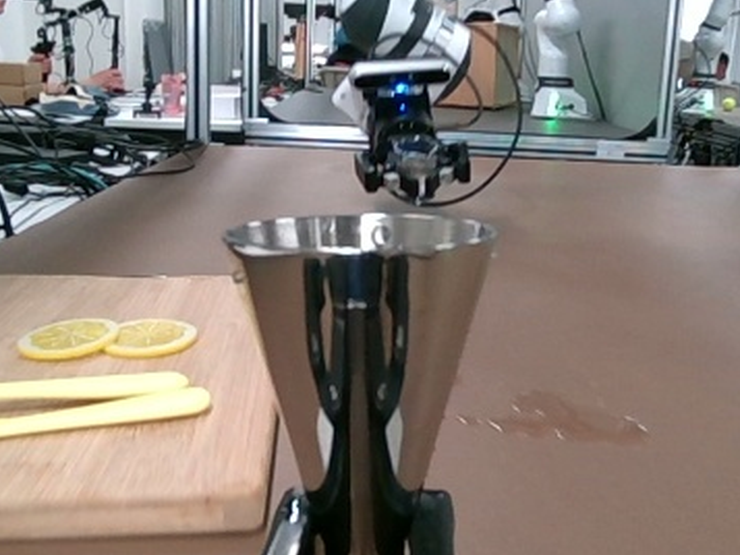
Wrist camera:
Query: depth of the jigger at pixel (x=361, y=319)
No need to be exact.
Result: 12cm
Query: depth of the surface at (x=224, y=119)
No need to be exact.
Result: 228cm
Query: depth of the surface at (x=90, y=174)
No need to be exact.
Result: 116cm
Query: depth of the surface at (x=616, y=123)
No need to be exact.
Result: 266cm
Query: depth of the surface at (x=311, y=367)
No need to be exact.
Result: 12cm
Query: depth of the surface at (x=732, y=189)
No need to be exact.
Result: 134cm
